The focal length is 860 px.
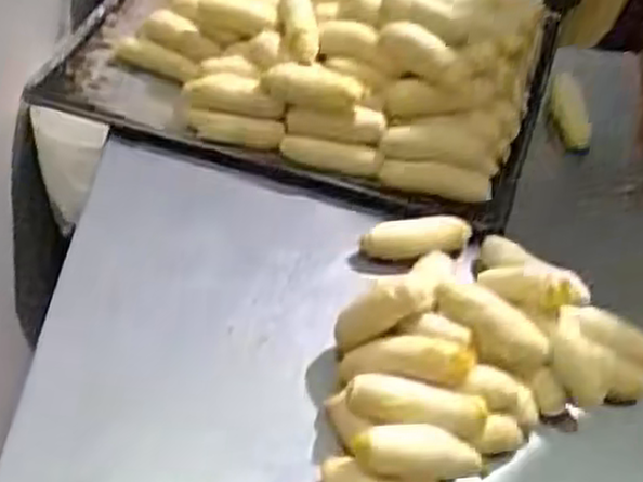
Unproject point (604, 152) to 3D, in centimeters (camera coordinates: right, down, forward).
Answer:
(26.6, -8.2, 85.0)

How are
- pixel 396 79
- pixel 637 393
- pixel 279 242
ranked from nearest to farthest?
pixel 637 393
pixel 279 242
pixel 396 79

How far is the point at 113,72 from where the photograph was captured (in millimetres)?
879

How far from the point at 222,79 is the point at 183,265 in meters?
0.200

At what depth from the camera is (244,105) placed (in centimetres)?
79.0

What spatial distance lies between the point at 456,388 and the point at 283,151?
0.309 metres

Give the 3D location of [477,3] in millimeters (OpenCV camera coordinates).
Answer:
(150, -229, 874)

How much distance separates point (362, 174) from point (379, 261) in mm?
103

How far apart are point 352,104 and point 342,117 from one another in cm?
1.4

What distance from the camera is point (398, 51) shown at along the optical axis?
2.633 ft

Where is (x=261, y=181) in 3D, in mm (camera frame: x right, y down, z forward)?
(-56, -54, 793)

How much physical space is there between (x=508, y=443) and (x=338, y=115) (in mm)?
328

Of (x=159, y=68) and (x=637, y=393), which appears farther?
(x=159, y=68)

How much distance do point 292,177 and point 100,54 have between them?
0.270m

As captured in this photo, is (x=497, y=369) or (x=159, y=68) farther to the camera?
(x=159, y=68)

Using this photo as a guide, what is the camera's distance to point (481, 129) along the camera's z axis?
0.781m

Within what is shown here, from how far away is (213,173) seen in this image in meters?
0.798

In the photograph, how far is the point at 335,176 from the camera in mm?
792

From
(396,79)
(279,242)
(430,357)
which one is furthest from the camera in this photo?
(396,79)

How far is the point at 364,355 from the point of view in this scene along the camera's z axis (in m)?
0.611

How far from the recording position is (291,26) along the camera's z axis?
0.789 meters

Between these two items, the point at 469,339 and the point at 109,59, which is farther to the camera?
the point at 109,59

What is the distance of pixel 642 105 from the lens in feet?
2.693
